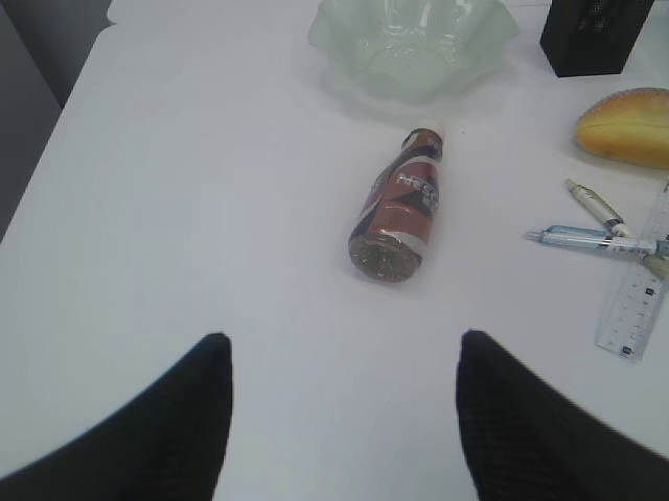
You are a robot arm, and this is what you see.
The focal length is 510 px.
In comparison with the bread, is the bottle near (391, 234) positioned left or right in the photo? left
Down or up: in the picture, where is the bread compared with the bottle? up
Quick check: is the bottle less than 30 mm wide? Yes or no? No
